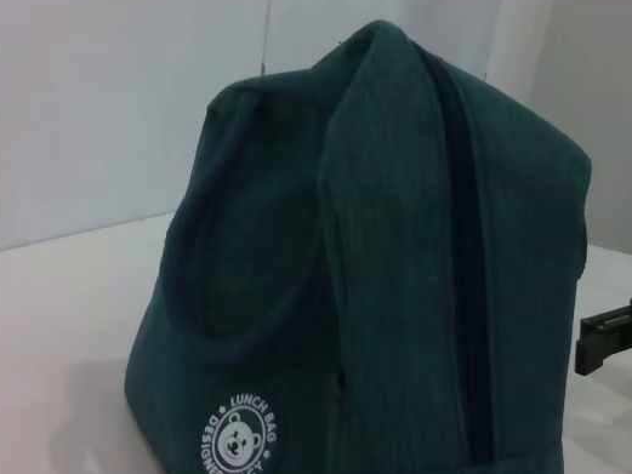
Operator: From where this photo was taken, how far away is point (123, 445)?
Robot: Looks like 14.1 in.
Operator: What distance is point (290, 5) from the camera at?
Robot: Roughly 30.7 in from the viewpoint.
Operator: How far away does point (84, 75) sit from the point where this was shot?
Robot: The camera is 22.9 in from point (84, 75).
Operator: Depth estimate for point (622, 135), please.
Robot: 57.7 in or so.
